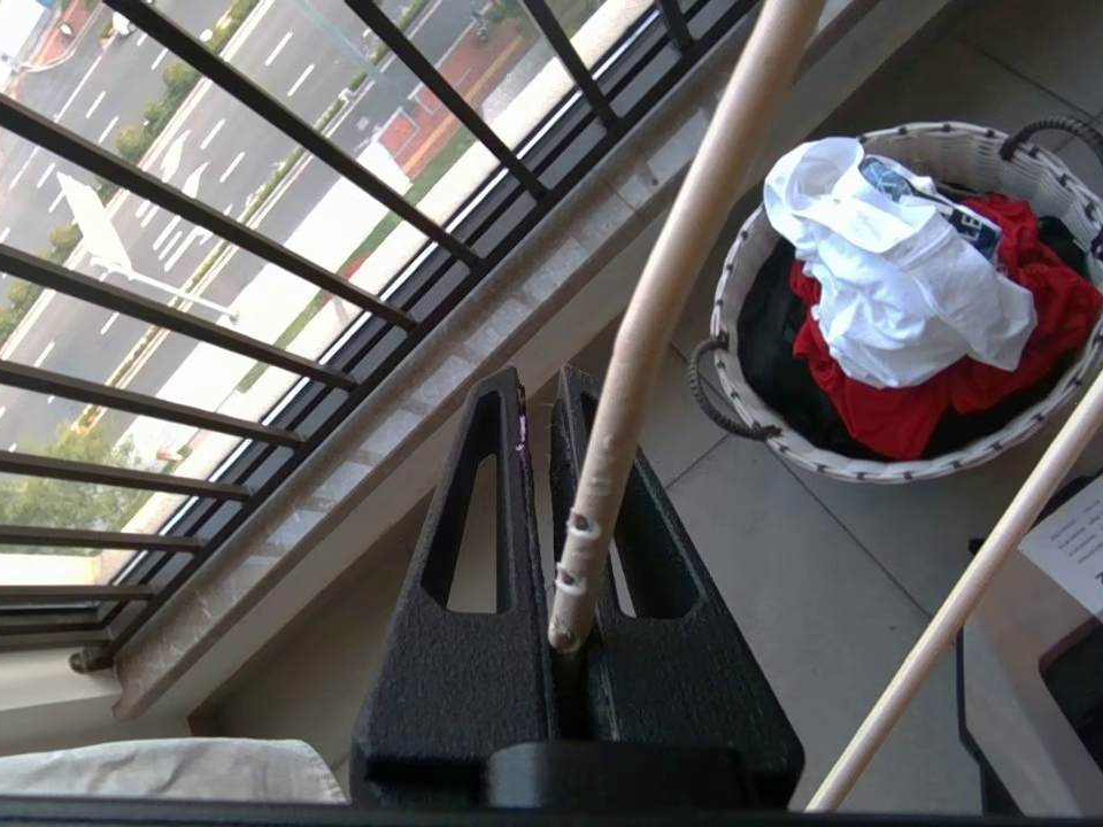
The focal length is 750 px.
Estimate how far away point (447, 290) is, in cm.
106.2
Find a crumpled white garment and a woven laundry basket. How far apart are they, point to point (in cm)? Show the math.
Crumpled white garment: pixel (895, 276), depth ≈ 66.0 cm
Woven laundry basket: pixel (930, 465), depth ≈ 75.2 cm
Gap across the image ≈ 19.4 cm
Depth gap = 75.2 - 66.0 = 9.2 cm
Straight-line distance = sqrt(gap across the image^2 + depth gap^2) = sqrt(19.4^2 + 9.2^2) = 21.5 cm
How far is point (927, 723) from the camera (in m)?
0.986
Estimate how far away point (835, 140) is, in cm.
75.9
